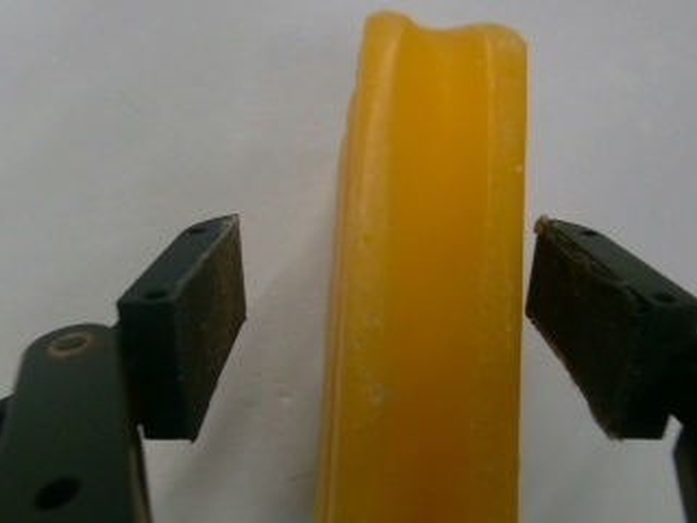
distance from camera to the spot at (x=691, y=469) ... 67 millimeters.
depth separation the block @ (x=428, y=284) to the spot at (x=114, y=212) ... 66 millimeters.
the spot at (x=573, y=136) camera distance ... 154 millimeters.
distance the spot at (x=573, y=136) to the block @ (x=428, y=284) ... 109 millimeters.
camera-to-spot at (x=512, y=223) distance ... 79 millimeters.
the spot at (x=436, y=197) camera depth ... 79 millimeters.
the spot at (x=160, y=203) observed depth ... 143 millimeters.
